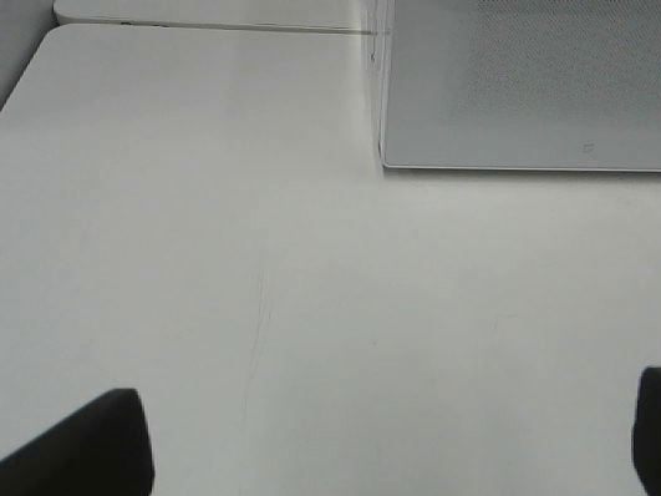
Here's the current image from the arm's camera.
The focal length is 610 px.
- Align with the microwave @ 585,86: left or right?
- right
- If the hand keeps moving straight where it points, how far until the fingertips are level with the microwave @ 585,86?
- 40.0 centimeters
